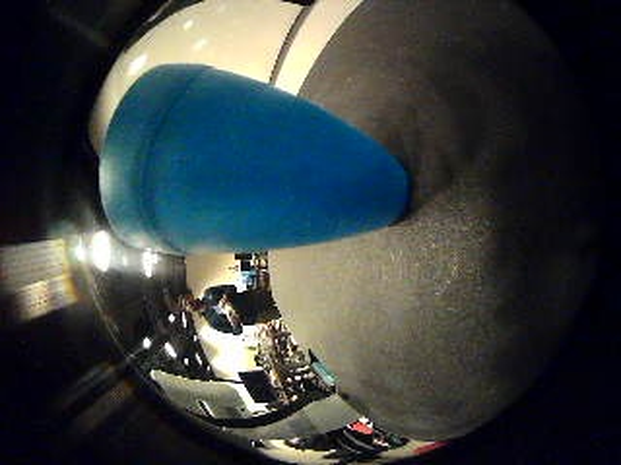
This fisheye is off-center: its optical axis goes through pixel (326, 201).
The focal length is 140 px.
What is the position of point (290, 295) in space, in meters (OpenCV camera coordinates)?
(-0.113, 0.232, 0.289)

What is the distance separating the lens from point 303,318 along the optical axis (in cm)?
21.1

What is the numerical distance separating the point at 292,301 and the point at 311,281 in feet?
0.47

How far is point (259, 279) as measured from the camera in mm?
3410

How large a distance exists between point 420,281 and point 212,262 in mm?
5995

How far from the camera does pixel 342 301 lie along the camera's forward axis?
0.13 metres

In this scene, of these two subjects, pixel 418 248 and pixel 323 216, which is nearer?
pixel 323 216

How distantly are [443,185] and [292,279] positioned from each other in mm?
324

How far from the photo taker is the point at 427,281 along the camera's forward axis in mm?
70

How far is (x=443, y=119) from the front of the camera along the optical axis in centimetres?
7.2

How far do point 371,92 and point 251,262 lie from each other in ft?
16.71

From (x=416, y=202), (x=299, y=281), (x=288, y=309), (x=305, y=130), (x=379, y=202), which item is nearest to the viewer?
(x=305, y=130)

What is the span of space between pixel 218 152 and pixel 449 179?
0.10 meters

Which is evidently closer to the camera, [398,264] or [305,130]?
[305,130]

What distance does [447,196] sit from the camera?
7.0 centimetres

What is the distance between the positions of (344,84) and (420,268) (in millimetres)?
262

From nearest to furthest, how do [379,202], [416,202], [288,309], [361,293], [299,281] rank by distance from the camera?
1. [379,202]
2. [416,202]
3. [361,293]
4. [299,281]
5. [288,309]

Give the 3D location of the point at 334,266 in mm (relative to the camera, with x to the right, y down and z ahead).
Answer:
(-4, 78, 153)

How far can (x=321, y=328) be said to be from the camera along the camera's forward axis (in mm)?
157

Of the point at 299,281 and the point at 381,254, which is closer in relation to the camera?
the point at 381,254

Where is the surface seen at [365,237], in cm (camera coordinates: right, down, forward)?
(2.4, 3.4, 12.1)

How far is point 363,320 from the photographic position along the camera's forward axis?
103 mm

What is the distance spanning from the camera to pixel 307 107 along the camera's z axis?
4.5 cm
